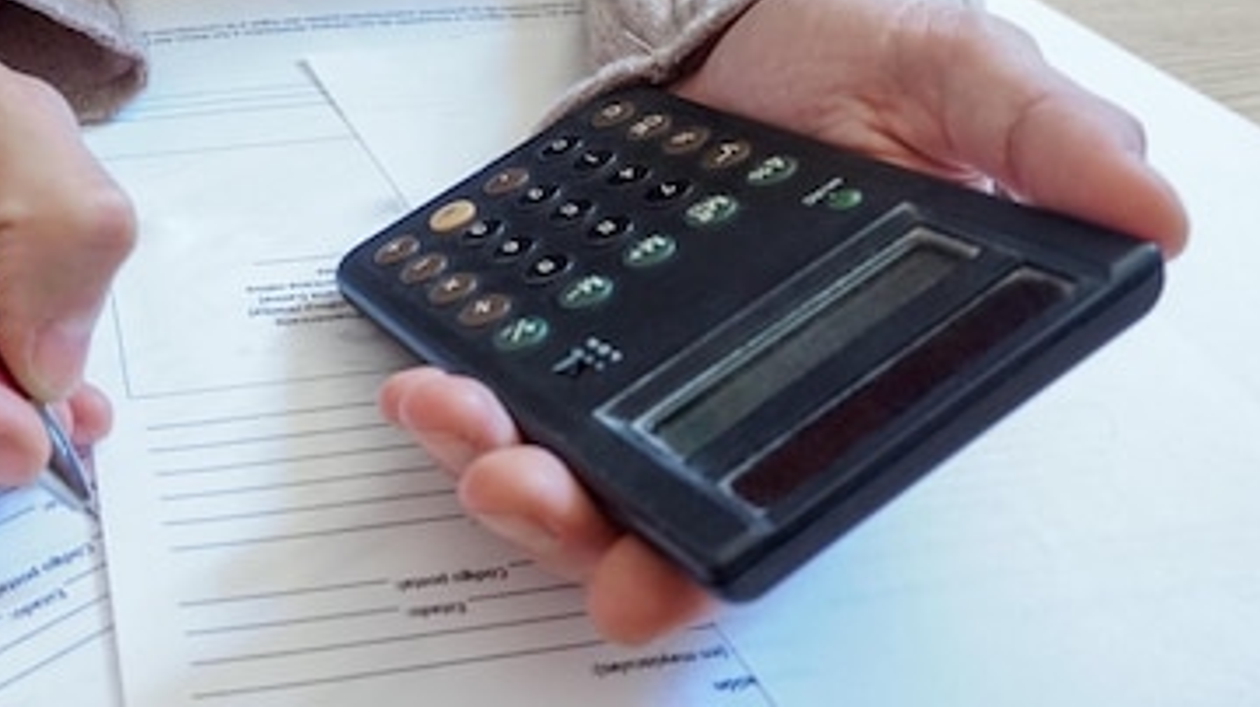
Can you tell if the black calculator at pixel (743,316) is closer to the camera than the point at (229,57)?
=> Yes.
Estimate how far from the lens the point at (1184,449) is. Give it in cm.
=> Somewhere near 46.5cm.
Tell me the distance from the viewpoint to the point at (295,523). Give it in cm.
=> Close to 45.4cm.
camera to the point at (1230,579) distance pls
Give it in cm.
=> Maybe 43.6cm.
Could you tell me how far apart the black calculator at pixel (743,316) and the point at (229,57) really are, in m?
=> Around 0.225m.
